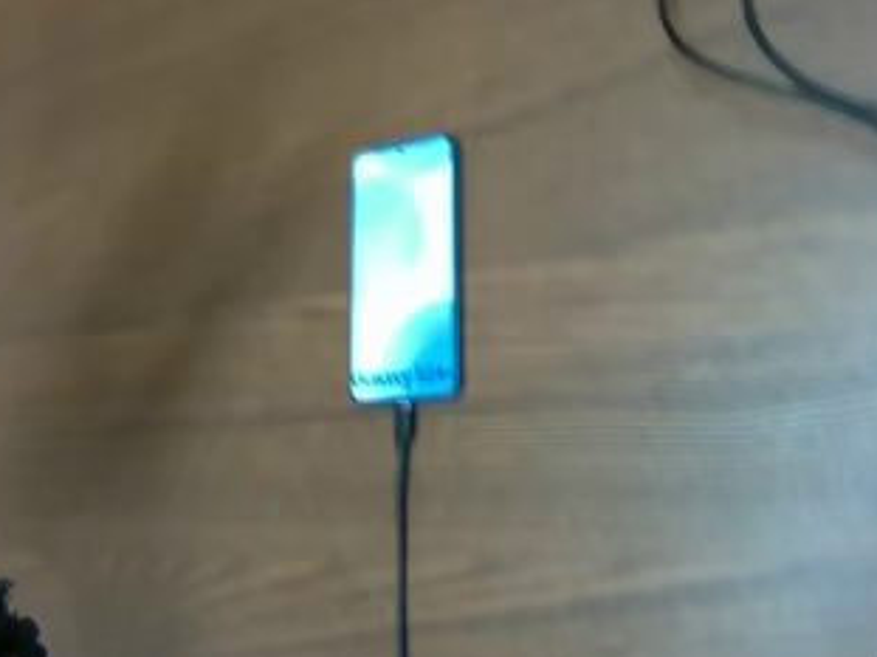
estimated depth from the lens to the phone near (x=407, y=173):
0.566 meters
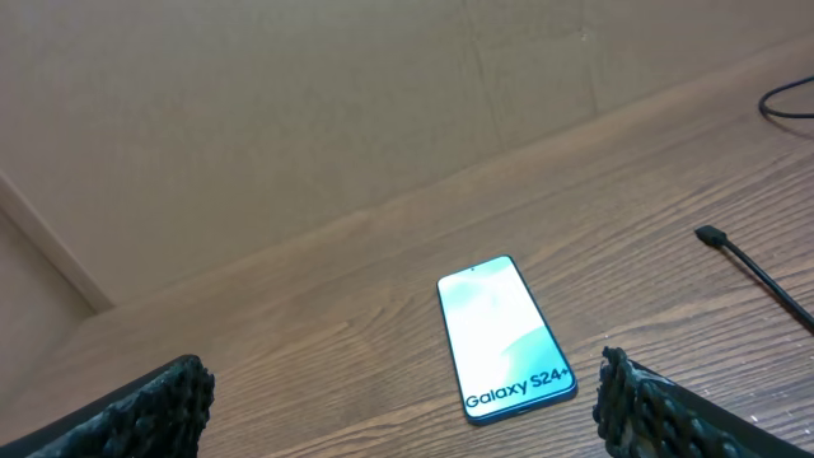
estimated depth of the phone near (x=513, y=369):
0.283 meters
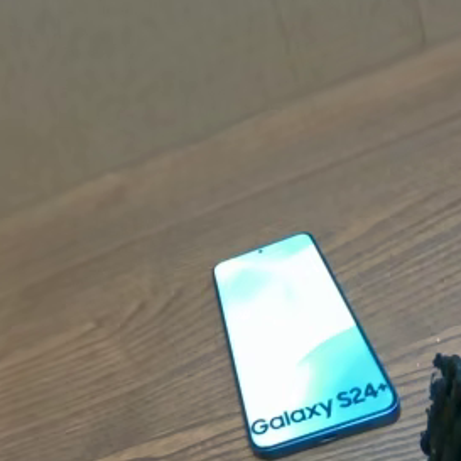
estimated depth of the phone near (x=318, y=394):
0.278 meters
